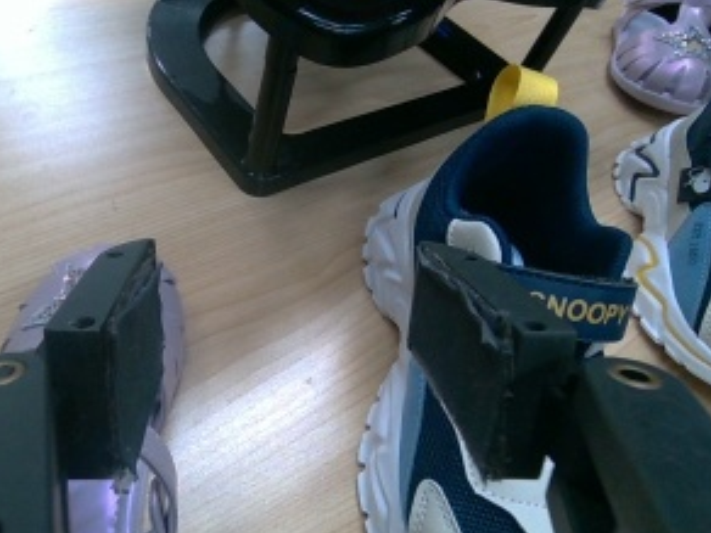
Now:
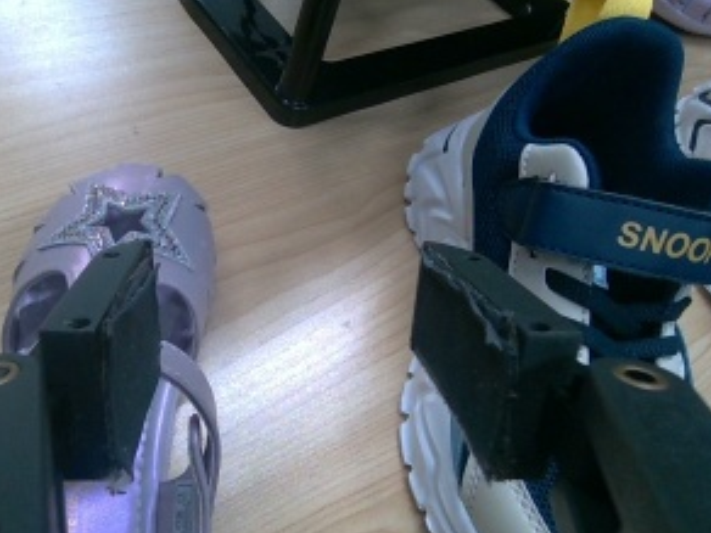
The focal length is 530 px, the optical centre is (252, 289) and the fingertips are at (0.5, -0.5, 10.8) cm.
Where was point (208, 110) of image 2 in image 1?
[181, 184]
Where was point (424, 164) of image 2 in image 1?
[379, 227]
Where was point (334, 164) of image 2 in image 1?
[298, 229]
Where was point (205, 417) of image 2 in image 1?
[163, 482]
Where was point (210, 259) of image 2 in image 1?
[178, 329]
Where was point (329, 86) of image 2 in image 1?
[291, 156]
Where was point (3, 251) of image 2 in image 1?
out of view
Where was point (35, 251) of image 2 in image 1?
[19, 330]
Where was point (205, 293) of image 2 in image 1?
[173, 362]
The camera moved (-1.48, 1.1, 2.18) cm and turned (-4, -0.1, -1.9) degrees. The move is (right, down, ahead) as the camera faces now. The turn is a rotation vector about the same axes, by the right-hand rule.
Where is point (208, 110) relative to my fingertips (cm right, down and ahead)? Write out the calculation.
Same point in image 1: (181, 184)
Lens distortion: small
Corrected for the turn = (181, 184) rotated by (4, 0.1, 1.9) degrees = (185, 143)
Shift in y = 143 - 110 = 33 px
Pixels from centre = 143 - 289 = -146 px
Depth = (focal length * move down - pixels from centre * move ahead) / shift = (530 * 1.1 - (-146) * 2.18) / 33 = (583 - (-318.28)) / 33 = 901.28 / 33 = 27.3 cm
Right of the camera = (x - centre x) * depth / focal length = (208 - 252) * 27.3 / 530 = -2.3 cm
Down from the camera = (y - centre y) * depth / focal length = (110 - 289) * 27.3 / 530 = -9.2 cm
Offset = (right, down, depth) - fingertips = (-2.3, -9.2, 27.3) - (0.5, -0.5, 10.8) = (-2.8, -8.7, 16.5) cm
Between the fingers? no
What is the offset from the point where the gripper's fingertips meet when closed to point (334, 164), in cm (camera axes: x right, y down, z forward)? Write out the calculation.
Same point in image 1: (298, 229)
Lens distortion: small
Corrected for the turn = (298, 229) rotated by (4, 0.1, 1.9) degrees = (302, 193)
Shift in x = 302 - 334 = -32 px
Pixels from centre = 302 - 252 = 50 px
Depth = (focal length * move right - pixels from centre * move ahead) / shift = (530 * (-1.48) - 50 * 2.18) / (-32) = (-784.4 - 109) / (-32) = -893.4 / (-32) = 27.9 cm
Right of the camera = (x - centre x) * depth / focal length = (334 - 252) * 27.9 / 530 = 4.3 cm
Down from the camera = (y - centre y) * depth / focal length = (164 - 289) * 27.9 / 530 = -6.6 cm
Offset = (right, down, depth) - fingertips = (4.3, -6.6, 27.9) - (0.5, -0.5, 10.8) = (3.8, -6.1, 17.1) cm
Between the fingers? no
